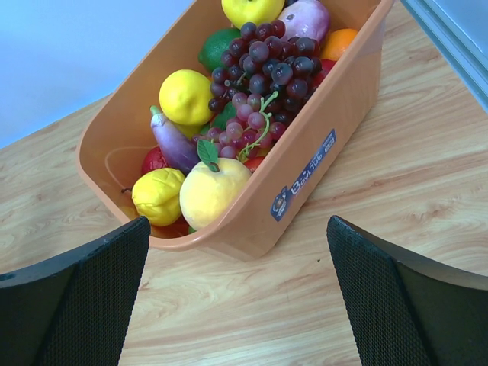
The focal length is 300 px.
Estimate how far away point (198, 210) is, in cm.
26.7
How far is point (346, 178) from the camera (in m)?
0.391
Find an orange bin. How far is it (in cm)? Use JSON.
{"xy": [117, 139], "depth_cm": 41.9}
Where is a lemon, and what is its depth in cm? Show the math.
Location: (185, 95)
Edge pixels: (185, 69), (185, 124)
Apparent size = 124 - 69 = 55 px
Real size ≈ 6.9 cm
Distance from the camera = focal length * real size / apparent size = 300 * 6.9 / 55 = 37.6 cm
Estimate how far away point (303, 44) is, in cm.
29.4
